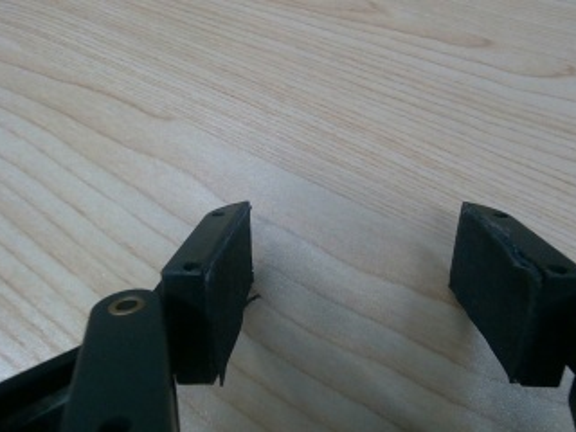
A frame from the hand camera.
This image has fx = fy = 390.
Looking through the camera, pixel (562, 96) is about 13.5 cm away.
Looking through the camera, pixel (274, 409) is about 9.3 cm away.
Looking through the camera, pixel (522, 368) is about 6.6 cm away.
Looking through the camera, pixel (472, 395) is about 9.1 cm away.
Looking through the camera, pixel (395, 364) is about 9.6 cm away.
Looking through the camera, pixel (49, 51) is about 16.4 cm away.
